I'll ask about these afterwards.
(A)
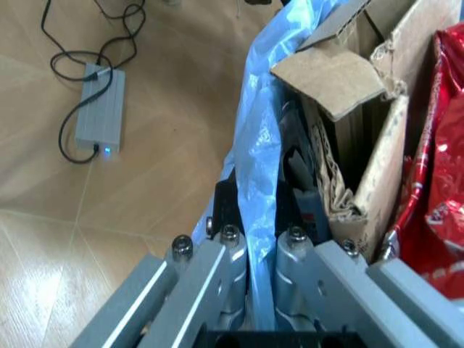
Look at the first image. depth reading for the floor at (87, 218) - 71.6 cm
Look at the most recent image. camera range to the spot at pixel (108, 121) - 79.3 cm
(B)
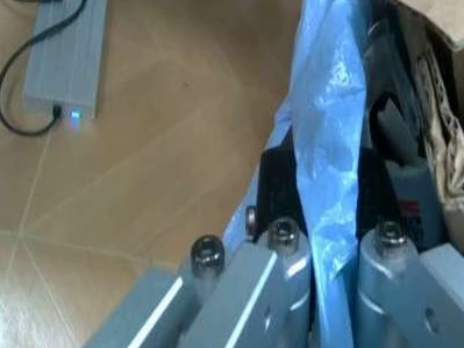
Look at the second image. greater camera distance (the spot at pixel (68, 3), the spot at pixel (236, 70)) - the spot at pixel (236, 70)
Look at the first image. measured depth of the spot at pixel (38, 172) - 69.9 cm
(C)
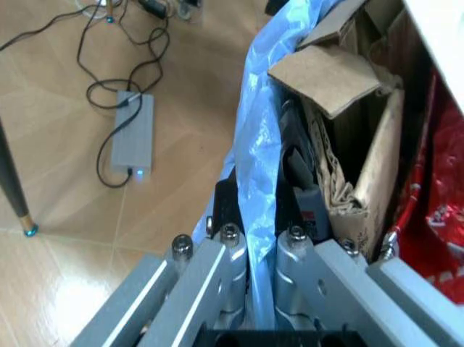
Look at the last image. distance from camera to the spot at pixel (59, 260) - 67.7 cm
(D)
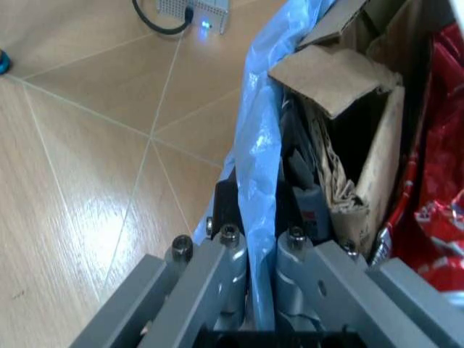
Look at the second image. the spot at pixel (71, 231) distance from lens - 77.7 cm
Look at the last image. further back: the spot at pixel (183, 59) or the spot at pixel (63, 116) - the spot at pixel (183, 59)
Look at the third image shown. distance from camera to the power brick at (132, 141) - 82.7 cm
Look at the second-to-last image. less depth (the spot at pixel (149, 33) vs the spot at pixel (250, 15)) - the spot at pixel (149, 33)
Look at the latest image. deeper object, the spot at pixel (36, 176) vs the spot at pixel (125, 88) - the spot at pixel (125, 88)
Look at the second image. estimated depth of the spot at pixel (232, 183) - 90.9 cm
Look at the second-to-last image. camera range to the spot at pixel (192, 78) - 106.6 cm
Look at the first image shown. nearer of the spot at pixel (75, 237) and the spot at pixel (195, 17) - the spot at pixel (75, 237)
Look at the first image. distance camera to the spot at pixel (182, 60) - 107.0 cm
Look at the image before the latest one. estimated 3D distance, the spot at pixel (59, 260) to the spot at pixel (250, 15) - 129.3 cm
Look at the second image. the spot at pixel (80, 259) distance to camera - 76.8 cm
